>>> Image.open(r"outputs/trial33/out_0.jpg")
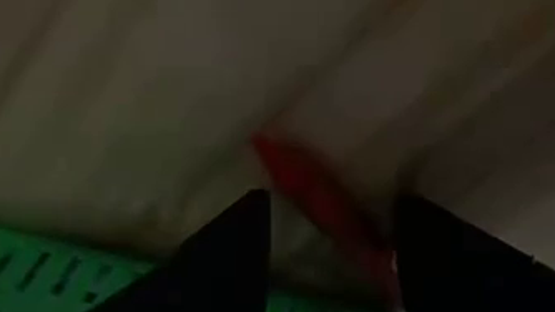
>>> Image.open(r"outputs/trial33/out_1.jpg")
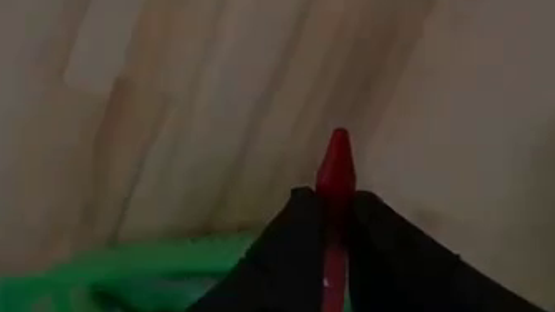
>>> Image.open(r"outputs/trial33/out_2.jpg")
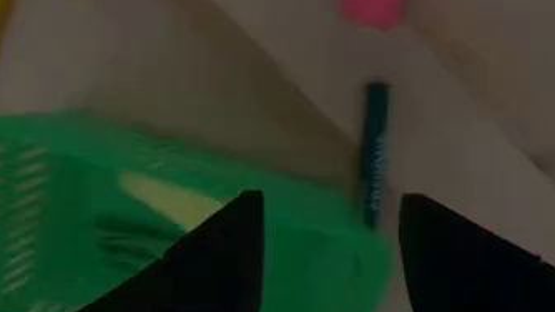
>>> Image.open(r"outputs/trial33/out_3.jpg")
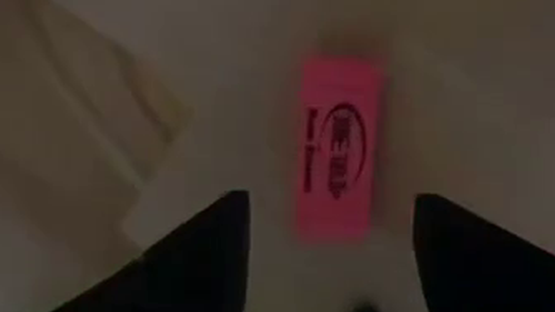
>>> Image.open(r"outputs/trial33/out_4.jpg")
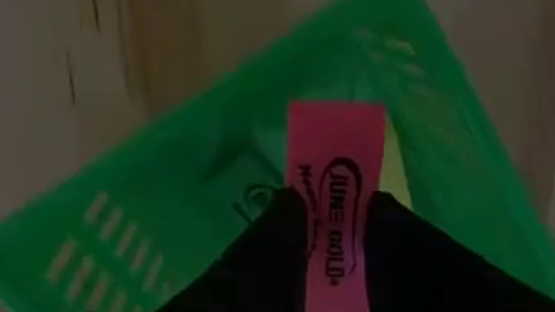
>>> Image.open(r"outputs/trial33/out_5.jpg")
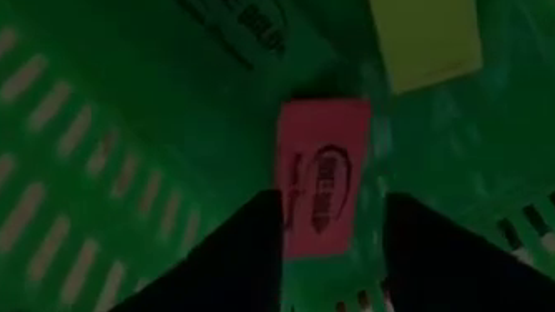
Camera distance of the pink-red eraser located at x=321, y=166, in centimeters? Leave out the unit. 11.8
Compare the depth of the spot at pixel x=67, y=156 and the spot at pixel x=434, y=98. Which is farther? spot at pixel x=434, y=98
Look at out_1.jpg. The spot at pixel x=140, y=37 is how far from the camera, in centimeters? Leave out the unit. 23.8
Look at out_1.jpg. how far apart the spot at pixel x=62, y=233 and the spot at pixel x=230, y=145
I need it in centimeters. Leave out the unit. 9.3
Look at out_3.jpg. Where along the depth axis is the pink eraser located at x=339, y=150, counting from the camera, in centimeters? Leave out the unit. 14.4
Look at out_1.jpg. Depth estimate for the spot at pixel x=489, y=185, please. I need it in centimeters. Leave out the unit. 24.4
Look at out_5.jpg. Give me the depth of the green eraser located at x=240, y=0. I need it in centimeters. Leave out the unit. 11.0
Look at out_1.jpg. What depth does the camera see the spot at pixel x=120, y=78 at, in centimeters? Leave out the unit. 24.3
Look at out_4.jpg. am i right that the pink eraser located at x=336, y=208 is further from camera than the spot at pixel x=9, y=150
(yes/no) No.
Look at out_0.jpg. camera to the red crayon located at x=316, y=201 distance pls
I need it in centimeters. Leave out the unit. 10.2
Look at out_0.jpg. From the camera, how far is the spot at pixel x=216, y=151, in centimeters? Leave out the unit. 10.3
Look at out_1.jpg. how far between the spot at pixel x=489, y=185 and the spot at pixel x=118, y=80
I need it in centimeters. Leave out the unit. 17.5
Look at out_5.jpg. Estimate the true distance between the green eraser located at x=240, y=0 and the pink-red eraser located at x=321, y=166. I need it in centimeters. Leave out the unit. 3.9
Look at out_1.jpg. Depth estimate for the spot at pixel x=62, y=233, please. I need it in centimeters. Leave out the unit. 26.3
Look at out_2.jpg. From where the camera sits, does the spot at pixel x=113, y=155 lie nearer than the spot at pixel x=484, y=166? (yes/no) Yes.
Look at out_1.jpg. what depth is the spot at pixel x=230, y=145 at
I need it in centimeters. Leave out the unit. 24.7
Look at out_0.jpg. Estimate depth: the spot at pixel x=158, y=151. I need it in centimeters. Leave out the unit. 10.5
